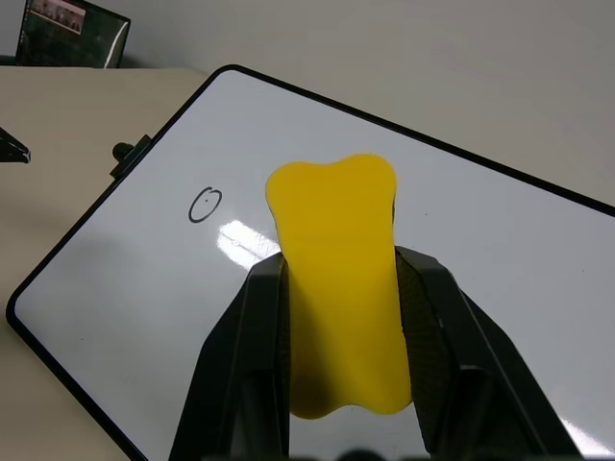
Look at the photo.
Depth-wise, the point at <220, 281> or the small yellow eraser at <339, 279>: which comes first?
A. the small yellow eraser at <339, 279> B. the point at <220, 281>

A

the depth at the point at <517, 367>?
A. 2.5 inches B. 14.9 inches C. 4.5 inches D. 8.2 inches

A

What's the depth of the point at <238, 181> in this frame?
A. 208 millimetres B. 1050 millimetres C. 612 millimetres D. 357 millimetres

A

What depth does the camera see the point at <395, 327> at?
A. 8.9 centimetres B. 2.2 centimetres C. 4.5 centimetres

A

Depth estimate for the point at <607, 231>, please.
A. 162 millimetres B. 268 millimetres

A

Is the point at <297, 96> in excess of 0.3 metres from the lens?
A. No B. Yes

A

